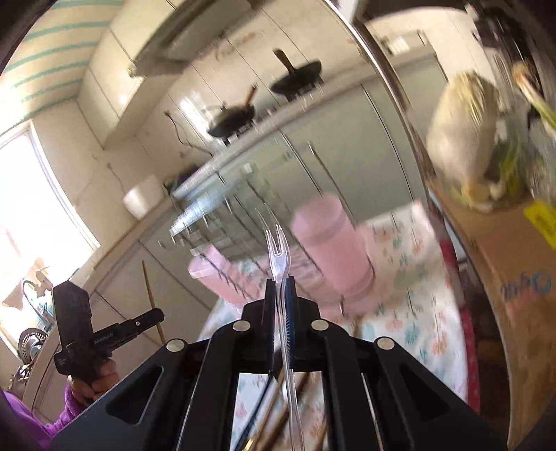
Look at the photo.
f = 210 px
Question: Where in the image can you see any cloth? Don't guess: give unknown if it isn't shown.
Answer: <417, 295>

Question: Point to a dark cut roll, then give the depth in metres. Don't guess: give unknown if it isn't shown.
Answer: unknown

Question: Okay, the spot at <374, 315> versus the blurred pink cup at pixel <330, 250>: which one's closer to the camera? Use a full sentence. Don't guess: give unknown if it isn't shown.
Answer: Looking at the spot at <374, 315> and the blurred pink cup at pixel <330, 250>, the camera sits closer to the blurred pink cup at pixel <330, 250>.

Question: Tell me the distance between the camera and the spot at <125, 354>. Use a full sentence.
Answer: The camera sees the spot at <125, 354> at a depth of 0.644 meters.

